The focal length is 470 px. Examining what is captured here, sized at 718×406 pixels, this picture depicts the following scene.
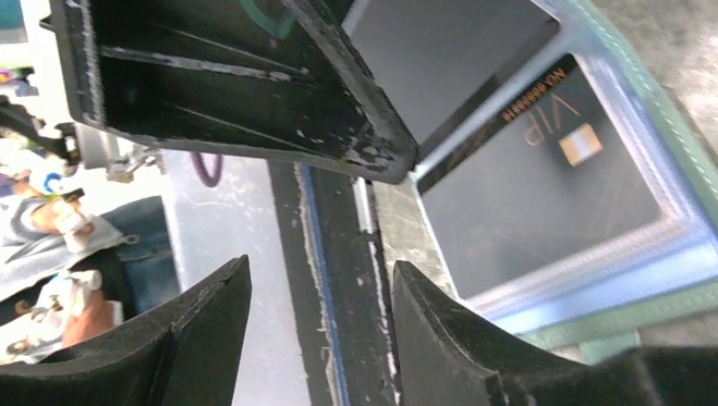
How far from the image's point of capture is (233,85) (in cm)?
12.0

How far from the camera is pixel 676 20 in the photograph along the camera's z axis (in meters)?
0.129

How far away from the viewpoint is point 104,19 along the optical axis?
10.3 centimetres

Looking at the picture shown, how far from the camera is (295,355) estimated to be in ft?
1.226

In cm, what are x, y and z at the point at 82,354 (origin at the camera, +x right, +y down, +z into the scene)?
(-4.4, 2.4, 7.2)

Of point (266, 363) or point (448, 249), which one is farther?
point (266, 363)

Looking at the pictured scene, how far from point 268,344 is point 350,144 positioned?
1.120 ft

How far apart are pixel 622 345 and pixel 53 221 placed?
1.085 m

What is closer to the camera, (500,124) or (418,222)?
(500,124)

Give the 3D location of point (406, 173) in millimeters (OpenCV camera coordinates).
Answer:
(13, -8, 132)

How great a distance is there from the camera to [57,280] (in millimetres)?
914

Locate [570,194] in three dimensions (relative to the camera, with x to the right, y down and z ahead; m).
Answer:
(0.071, -0.003, 0.162)

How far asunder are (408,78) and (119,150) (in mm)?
838

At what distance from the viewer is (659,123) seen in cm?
13.5

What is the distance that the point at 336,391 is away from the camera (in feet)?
1.057

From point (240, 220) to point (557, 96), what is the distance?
1.091 ft

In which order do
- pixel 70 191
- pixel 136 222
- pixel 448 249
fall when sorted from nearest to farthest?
1. pixel 448 249
2. pixel 70 191
3. pixel 136 222

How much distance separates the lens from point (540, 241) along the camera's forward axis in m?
0.174

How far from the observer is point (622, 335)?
0.154 m

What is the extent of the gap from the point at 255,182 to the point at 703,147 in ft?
1.027

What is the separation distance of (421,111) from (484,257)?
0.229ft

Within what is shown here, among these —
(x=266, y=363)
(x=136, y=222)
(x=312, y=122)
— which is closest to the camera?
(x=312, y=122)

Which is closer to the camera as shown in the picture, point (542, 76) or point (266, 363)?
point (542, 76)
